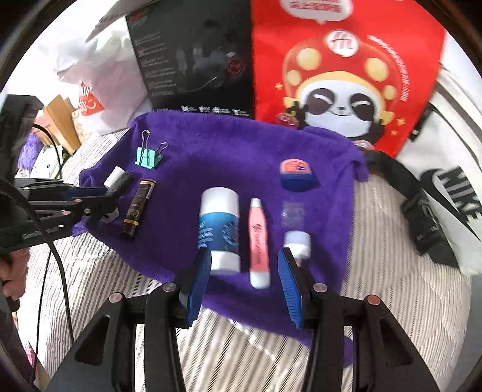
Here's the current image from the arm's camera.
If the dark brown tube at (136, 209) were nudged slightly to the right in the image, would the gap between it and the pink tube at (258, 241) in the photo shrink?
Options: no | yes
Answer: yes
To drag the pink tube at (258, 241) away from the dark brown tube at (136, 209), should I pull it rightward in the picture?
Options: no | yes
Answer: yes
